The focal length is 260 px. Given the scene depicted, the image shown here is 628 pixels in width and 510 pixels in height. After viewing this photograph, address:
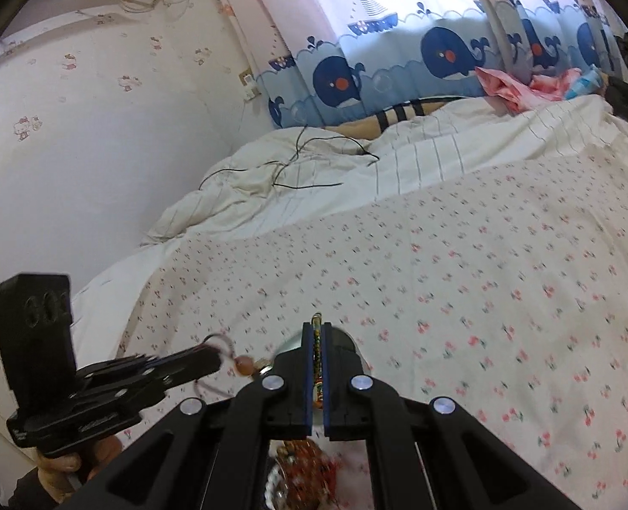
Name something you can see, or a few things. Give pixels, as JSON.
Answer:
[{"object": "woven gold cord bracelet", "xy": [317, 357]}, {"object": "wall", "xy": [82, 174]}]

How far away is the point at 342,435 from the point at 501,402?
19.3 centimetres

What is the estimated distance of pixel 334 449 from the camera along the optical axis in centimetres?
19.9

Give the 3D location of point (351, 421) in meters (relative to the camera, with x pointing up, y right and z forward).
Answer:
(-0.047, 0.011, 0.063)

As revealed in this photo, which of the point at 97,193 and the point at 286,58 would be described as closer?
the point at 97,193

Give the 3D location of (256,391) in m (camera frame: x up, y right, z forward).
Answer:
(-0.042, -0.018, 0.072)

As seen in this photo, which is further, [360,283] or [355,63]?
[355,63]

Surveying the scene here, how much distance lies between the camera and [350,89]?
0.92 meters

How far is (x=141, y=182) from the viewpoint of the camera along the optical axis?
0.84 meters

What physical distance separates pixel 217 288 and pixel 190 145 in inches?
33.99

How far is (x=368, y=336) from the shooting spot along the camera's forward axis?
0.29 meters

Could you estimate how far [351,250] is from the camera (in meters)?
0.46

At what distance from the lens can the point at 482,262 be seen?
0.28m

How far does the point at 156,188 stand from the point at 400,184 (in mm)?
889

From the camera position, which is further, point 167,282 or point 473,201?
point 167,282

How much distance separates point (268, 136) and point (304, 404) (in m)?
1.20

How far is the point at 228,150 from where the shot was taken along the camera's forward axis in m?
1.22

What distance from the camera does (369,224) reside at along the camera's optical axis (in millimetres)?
484
